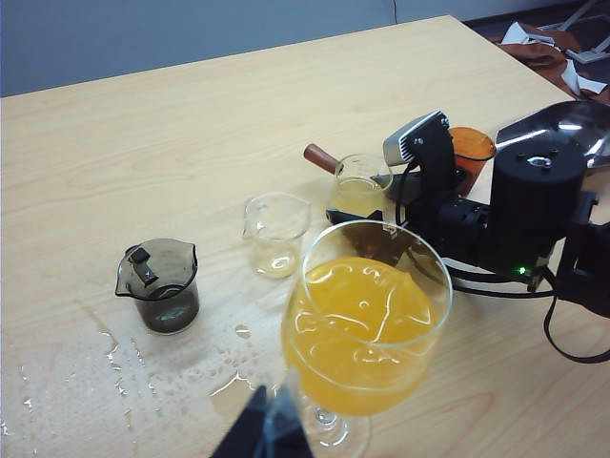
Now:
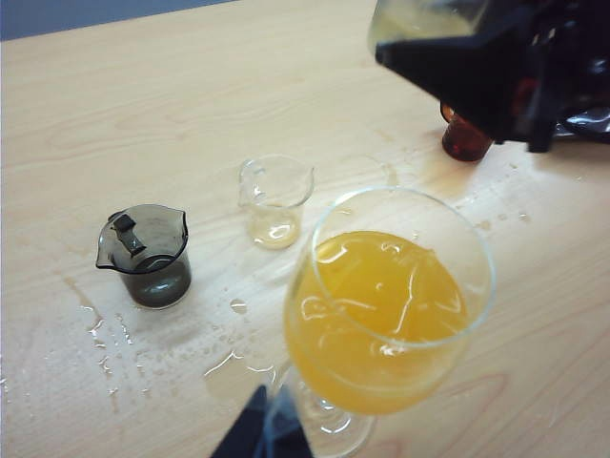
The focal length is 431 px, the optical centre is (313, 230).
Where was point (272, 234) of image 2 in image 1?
[273, 265]
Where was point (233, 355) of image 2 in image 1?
[237, 377]
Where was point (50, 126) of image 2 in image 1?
[72, 169]
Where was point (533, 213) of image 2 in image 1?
hidden
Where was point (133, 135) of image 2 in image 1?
[147, 177]
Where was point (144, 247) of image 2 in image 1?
[156, 278]
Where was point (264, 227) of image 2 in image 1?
[266, 258]
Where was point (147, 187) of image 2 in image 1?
[159, 223]
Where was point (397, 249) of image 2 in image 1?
[378, 273]
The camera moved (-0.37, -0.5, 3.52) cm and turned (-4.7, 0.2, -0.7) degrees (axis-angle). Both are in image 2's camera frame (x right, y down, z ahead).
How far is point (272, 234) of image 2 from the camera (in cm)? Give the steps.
Same point in image 1: (273, 265)
Lens distortion: small
Without the rotation = (273, 265) rotated by (4.7, -0.2, 0.7) degrees = (271, 229)
Disparity in y = 229 - 234 = -5 px, too small to triangulate
Depth by eye ≈ 39.1 cm
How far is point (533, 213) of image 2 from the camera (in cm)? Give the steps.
Same point in image 1: hidden, so can't triangulate
Depth by eye ≈ 44.2 cm
